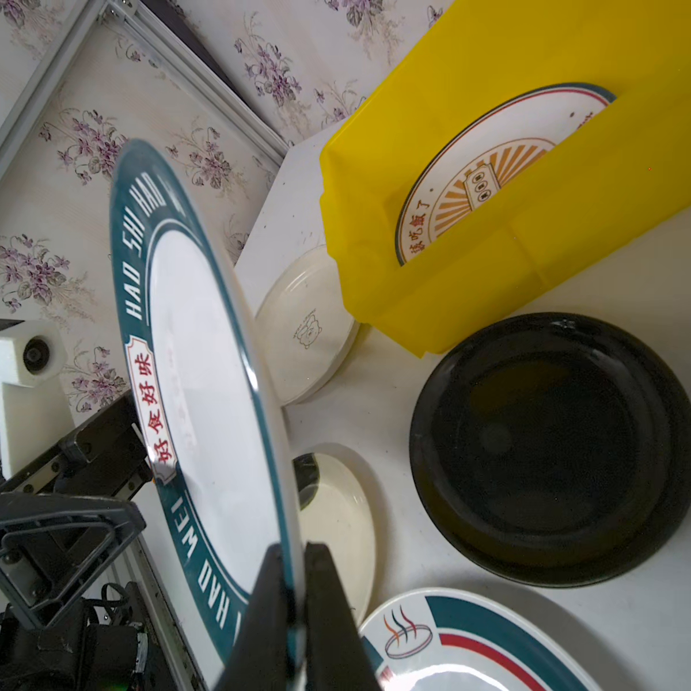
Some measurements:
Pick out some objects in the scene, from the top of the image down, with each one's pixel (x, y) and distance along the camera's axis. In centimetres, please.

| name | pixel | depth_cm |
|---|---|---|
| cream plate | [306, 330] | 46.9 |
| cream plate | [338, 516] | 32.4 |
| cream plate | [423, 639] | 23.4 |

